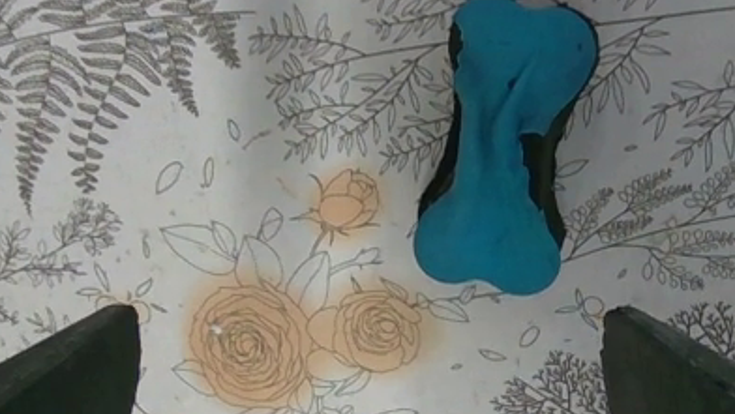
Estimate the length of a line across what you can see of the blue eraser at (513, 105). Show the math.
Real size ≈ 6.8 cm
Opposite edges: (482, 282), (531, 7)
Size in pixels = √((531 − 482)² + (282 − 7)²) = 279 px
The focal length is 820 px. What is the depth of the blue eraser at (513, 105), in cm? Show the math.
Depth = focal length × real size ÷ size in pixels = 820 × 6.8 ÷ 279 = 20.0 cm
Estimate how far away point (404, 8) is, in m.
0.219
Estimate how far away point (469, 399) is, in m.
0.242
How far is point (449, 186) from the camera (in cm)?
21.0
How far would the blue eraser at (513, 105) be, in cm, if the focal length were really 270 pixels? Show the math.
Depth = focal length × real size ÷ size in pixels = 270 × 6.8 ÷ 279 = 6.6 cm
